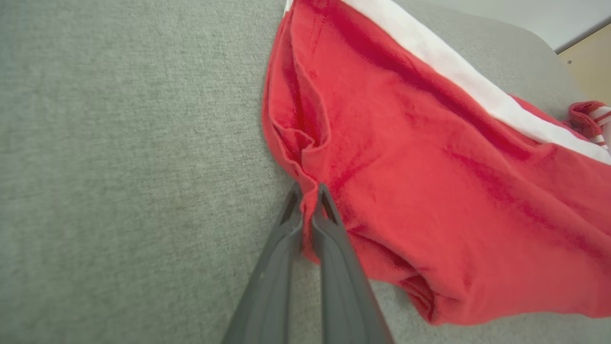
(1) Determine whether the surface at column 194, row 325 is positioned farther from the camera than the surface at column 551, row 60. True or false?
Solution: False
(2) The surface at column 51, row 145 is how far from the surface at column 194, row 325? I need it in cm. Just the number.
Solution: 7.8
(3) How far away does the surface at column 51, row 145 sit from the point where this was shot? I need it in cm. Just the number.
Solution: 7.6
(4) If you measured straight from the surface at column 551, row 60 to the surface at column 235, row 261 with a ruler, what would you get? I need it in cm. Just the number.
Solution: 46.6
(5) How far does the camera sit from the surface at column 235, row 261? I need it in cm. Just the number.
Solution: 8.2
